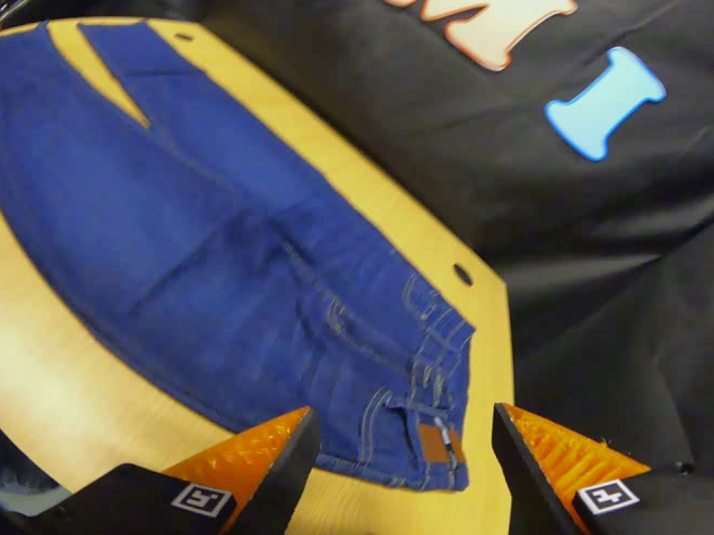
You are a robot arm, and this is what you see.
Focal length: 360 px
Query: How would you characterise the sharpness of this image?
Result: The image is somewhat soft, with fine details appearing slightly blurred.
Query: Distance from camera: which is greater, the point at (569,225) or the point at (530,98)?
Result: the point at (569,225)
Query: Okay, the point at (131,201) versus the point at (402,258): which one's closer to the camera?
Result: the point at (131,201)
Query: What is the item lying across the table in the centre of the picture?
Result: A pair of blue jeans.
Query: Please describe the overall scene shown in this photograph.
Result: A pair of blue denim jeans is laid out on a light wooden table, viewed at a tilted angle. Black material hangs behind the table, with colourful letter-shaped pieces visible on it near the top right. Two gripper fingers with orange pads and black-and-white markers extend into the view from the bottom.
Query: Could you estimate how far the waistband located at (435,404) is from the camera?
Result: 0.326 meters
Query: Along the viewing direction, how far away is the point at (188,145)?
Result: 0.372 meters
